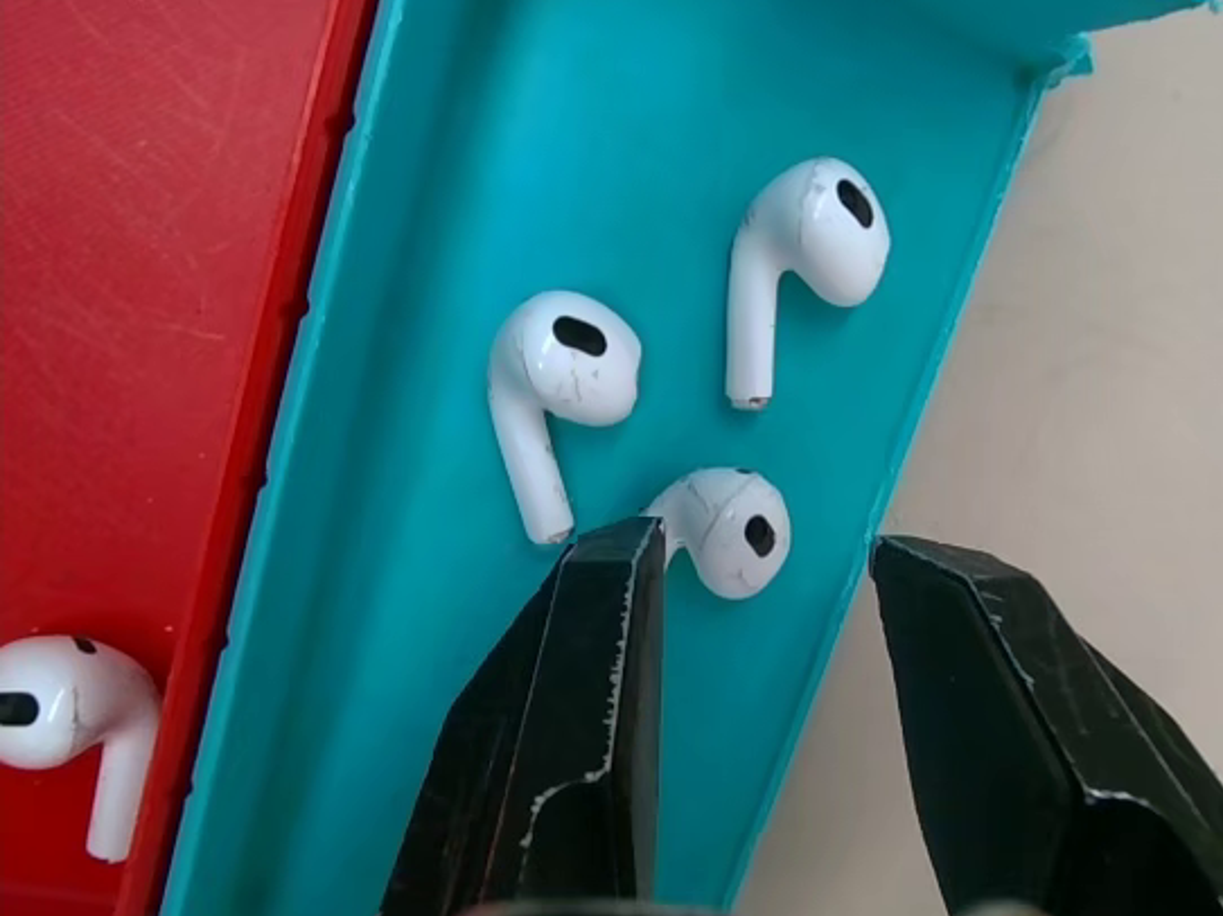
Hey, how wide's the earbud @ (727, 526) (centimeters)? ~1.8 centimeters
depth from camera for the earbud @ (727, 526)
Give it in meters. ~0.112 meters
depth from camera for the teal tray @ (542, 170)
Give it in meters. ~0.106 meters
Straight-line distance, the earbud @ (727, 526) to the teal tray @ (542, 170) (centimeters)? ~4.8 centimeters
